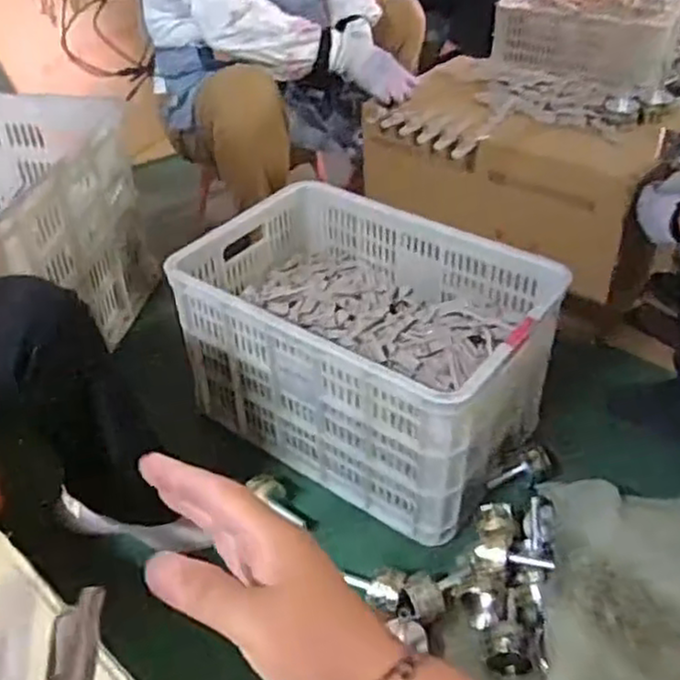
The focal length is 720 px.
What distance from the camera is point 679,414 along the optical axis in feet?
4.215

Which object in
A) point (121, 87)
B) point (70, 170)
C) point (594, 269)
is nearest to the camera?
point (70, 170)

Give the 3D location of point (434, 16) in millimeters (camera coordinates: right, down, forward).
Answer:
(322, -1101, 2455)

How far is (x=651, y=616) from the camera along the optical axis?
2.539 feet

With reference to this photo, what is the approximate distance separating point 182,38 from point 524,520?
1.119 metres

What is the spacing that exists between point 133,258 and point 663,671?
1.231m

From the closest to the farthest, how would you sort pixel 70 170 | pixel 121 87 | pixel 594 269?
1. pixel 70 170
2. pixel 594 269
3. pixel 121 87

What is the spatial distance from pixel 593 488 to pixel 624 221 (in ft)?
1.606

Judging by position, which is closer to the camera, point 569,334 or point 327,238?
point 327,238

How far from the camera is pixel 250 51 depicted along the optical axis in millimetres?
1290

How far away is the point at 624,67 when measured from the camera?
209.3 cm

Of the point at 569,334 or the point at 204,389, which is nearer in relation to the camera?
the point at 204,389

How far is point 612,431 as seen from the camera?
141.1cm

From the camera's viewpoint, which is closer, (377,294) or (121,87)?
(377,294)

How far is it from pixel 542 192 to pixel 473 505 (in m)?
0.617

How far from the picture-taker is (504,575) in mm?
941

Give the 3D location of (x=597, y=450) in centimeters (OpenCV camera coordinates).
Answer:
(51.3, 22.0, 144.1)

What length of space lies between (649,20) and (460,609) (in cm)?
181.9

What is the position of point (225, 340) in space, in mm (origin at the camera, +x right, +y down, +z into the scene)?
(-174, 1, 1104)

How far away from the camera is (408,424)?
942 mm

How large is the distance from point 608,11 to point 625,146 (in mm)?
1080

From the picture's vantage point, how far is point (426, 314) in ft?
3.907

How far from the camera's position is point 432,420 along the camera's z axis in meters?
0.899
